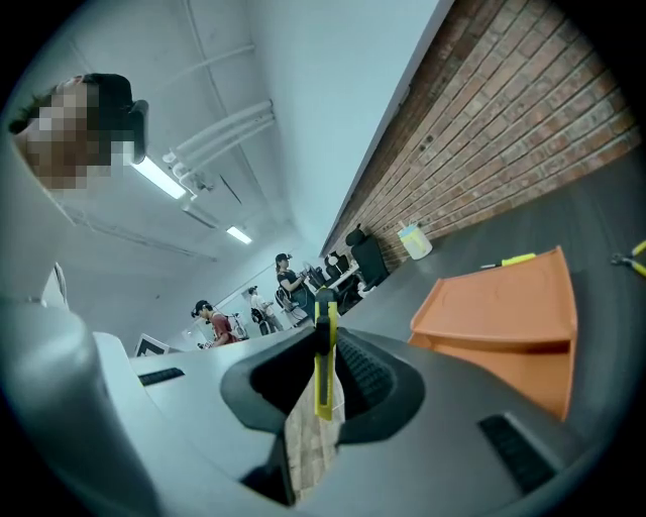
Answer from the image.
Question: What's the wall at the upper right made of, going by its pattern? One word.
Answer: Brick

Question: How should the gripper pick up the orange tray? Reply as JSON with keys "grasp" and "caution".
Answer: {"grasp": "pinch one raised side wall and lift slowly", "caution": "keep it level and avoid bumping the items next to it"}

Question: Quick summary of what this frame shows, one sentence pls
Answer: A wide-angle, tilted gripper view of a dark tabletop with an orange tray and a yellow-and-black tool at the jaws, with several people in a white-ceilinged room behind.

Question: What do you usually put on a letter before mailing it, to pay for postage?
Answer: A stamp

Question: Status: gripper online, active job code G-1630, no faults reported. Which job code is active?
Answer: G-1630

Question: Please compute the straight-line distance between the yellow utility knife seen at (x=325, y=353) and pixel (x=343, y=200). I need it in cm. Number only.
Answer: 146

